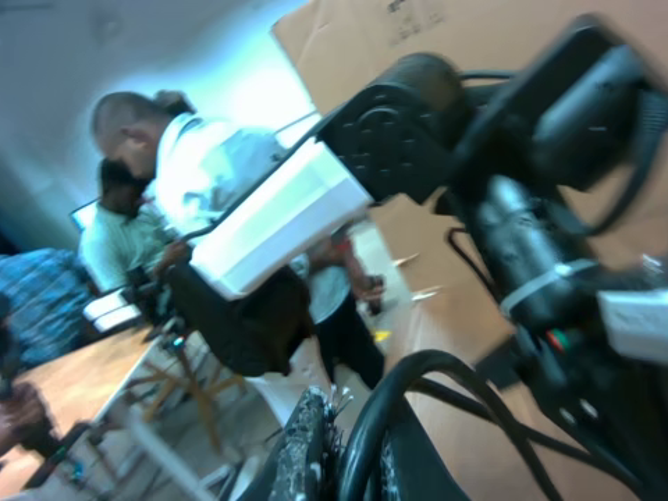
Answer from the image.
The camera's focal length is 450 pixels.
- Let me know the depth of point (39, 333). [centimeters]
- 251.6 centimeters
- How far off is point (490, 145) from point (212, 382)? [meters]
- 2.901 meters
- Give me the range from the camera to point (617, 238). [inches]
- 35.8 inches
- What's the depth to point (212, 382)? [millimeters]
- 2866 millimeters
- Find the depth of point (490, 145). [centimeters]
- 22.5 centimeters
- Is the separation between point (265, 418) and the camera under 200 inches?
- yes
